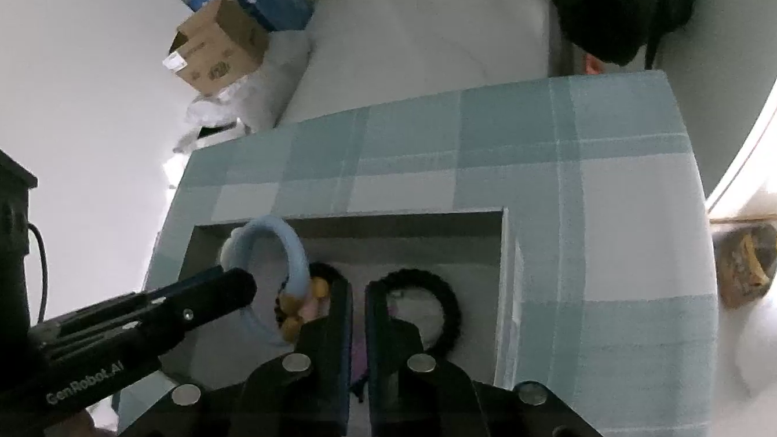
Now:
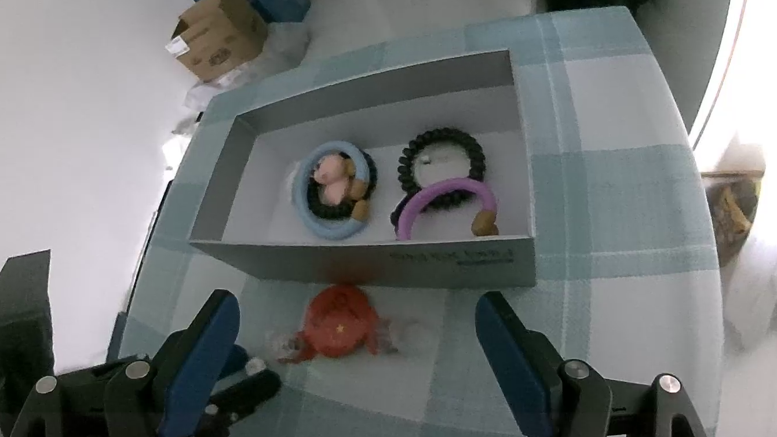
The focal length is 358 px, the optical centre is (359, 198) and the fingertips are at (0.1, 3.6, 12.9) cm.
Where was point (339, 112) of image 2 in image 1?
[304, 237]
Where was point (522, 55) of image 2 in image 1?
[527, 149]
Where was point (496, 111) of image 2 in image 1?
[485, 251]
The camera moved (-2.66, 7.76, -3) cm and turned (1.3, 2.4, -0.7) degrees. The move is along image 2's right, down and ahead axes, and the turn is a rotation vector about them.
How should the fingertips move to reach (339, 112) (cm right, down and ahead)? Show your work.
Match in image 1: (304, 237)
Lens distortion: small
With the camera's turn undone = (304, 237) rotated by (-1.3, -2.4, 0.7) degrees = (288, 245)
Shift in y = 245 - 112 = 133 px
Pixels from centre = 245 - 198 = 47 px
Depth = (focal length * move down - pixels from centre * move ahead) / shift = (358 * 7.76 - 47 * (-3)) / 133 = (2778.08 - (-141)) / 133 = 2919.08 / 133 = 21.9 cm
Right of the camera = (x - centre x) * depth / focal length = (339 - 359) * 21.9 / 358 = -1.2 cm
Down from the camera = (y - centre y) * depth / focal length = (112 - 198) * 21.9 / 358 = -5.3 cm
From the fingertips = (right, down, depth) - fingertips = (-1.2, -5.3, 21.9) - (0.1, 3.6, 12.9) = (-1.3, -8.9, 9.0) cm
Between the fingers? no
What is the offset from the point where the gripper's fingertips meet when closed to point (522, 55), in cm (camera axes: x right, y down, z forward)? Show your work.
Match in image 1: (527, 149)
Lens distortion: too large to triangulate
Estimated depth ~ 22.0 cm
Right of the camera ~ 11.5 cm
Down from the camera ~ -10.1 cm
From the fingertips = (right, down, depth) - fingertips = (11.5, -10.1, 22.0) - (0.1, 3.6, 12.9) = (11.4, -13.7, 9.1) cm
Between the fingers? no
